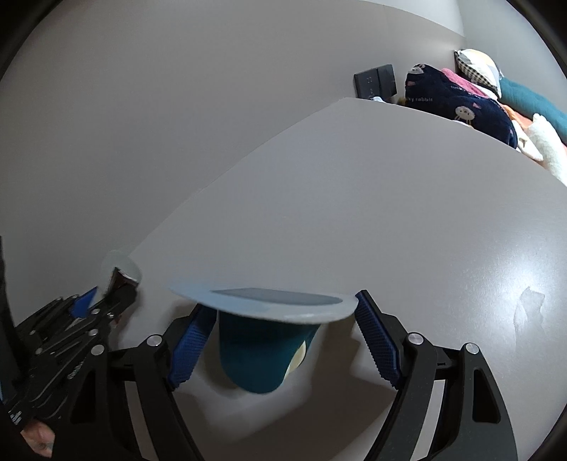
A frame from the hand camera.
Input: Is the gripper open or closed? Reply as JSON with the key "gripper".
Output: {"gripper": "open"}
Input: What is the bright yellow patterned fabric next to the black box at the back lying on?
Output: The fabric is dark blue, not yellow.
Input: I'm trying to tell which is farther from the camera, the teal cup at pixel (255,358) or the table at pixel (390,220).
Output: The table
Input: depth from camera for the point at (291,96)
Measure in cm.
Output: About 27.1 cm
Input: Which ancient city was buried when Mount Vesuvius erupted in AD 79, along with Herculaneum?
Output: Pompeii
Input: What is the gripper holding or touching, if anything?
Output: Nothing clearly held; its fingers are around a teal cup
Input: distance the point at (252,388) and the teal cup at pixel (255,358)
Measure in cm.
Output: About 1.6 cm
